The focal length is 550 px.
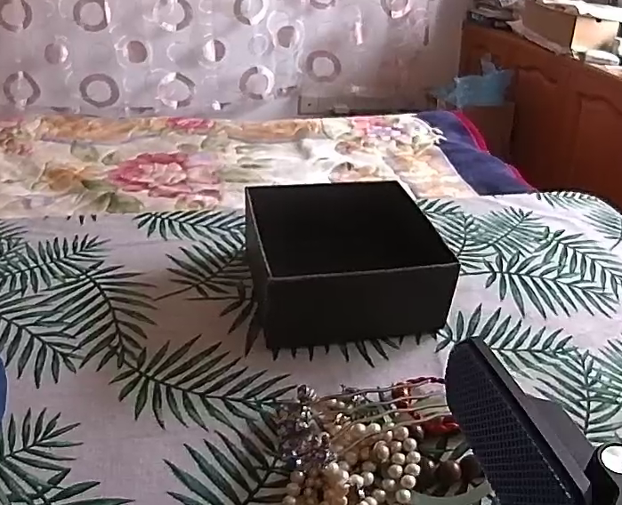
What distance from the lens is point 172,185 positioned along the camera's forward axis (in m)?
1.185

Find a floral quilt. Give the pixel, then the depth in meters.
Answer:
[174,156], 1.330 meters

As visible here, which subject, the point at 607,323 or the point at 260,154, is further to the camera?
the point at 260,154

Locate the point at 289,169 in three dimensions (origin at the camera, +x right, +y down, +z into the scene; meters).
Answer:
(-0.051, -0.200, 1.315)

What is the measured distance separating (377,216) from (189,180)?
2.771ft

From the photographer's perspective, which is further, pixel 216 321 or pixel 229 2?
pixel 229 2

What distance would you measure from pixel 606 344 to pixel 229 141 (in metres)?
1.198

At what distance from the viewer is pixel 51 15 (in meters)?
1.816

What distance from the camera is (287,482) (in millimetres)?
268

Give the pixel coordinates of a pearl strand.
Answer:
[358, 476]

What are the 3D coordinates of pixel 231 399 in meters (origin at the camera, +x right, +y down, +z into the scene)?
(-0.045, 0.088, 0.314)

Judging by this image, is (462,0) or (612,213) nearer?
(612,213)

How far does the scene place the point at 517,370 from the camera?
13.67 inches

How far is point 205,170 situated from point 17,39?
1.238 m

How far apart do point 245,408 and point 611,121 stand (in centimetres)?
164.6

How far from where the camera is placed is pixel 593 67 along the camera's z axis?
5.092 feet

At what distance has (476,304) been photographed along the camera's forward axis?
0.407 m

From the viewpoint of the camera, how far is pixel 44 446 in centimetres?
26.4

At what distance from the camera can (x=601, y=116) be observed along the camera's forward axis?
1560 mm
